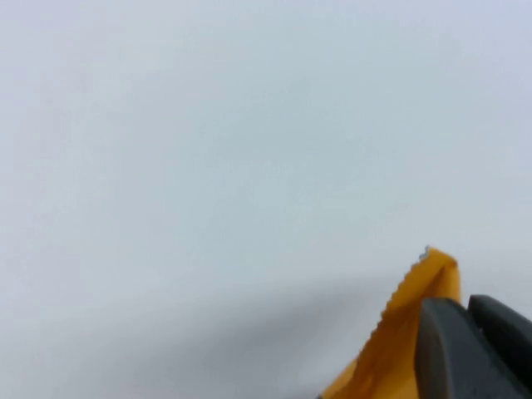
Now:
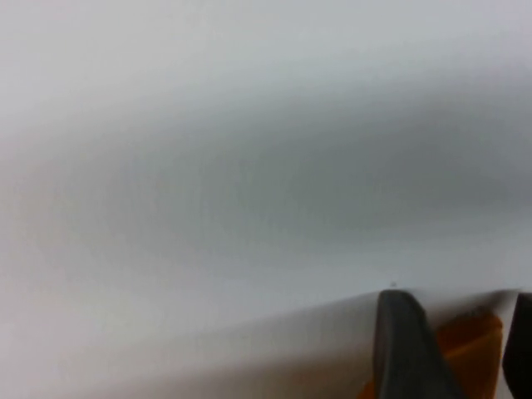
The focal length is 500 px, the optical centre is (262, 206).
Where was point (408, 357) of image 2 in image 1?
on the gripper
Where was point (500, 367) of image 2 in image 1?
on the gripper
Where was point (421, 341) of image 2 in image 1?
on the gripper
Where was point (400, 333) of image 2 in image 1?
on the gripper
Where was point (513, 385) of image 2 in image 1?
on the gripper
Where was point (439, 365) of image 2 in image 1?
on the gripper
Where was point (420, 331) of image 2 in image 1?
on the gripper
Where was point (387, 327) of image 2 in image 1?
on the gripper
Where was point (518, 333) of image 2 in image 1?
on the gripper
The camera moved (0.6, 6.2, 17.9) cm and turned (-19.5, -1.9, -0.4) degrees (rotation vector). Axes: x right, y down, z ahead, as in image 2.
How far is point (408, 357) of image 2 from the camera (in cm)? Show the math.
In image 1: it moves with the camera, so can't triangulate
Estimated depth ≈ 8.2 cm
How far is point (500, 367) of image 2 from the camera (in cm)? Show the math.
In image 1: it moves with the camera, so can't triangulate
Estimated depth ≈ 11.8 cm
